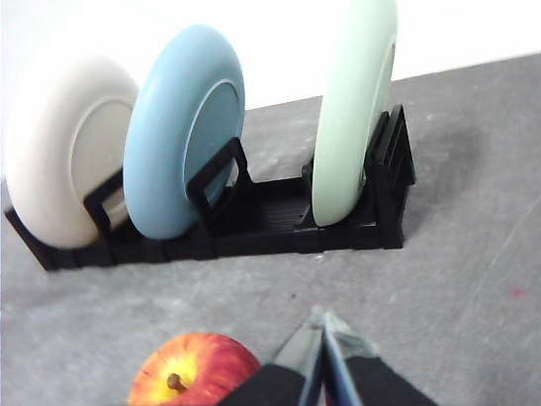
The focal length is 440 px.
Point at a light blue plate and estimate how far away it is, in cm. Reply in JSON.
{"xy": [188, 113], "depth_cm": 35.2}
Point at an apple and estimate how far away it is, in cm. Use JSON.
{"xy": [196, 368], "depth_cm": 23.0}
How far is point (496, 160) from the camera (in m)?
0.436
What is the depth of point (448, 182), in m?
0.427
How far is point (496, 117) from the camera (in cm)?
51.6
